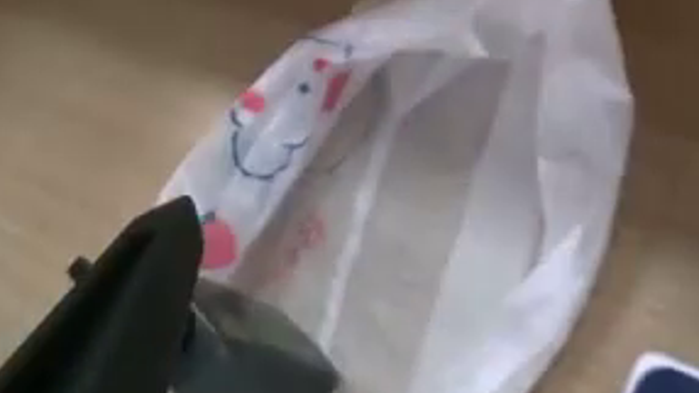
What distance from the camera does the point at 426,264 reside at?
0.40 m

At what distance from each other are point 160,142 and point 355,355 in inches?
8.05

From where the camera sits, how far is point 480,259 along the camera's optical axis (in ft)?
1.27

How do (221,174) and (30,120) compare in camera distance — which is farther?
(30,120)

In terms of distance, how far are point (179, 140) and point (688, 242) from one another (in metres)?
0.31

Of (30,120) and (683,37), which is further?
(30,120)

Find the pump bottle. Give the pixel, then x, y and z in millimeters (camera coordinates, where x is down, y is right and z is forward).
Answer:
[255, 362], at (72, -39, 350)

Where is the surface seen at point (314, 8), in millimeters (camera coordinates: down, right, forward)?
(-114, -19, 506)

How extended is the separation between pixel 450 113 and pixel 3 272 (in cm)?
31.8

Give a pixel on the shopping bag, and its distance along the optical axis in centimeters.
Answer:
(450,191), 41.0 centimeters

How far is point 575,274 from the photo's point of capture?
1.077 ft

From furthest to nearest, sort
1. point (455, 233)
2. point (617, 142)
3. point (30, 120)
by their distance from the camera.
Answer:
point (30, 120)
point (455, 233)
point (617, 142)

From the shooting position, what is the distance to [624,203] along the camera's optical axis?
14.48 inches

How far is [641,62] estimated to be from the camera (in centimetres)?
39.1

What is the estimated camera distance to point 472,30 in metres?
0.38

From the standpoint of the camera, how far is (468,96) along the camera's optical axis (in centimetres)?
42.1

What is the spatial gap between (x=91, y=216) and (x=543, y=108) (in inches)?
12.09

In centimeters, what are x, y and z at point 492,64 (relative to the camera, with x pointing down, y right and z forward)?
(-6.8, 7.5, 41.2)

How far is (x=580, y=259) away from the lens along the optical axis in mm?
327
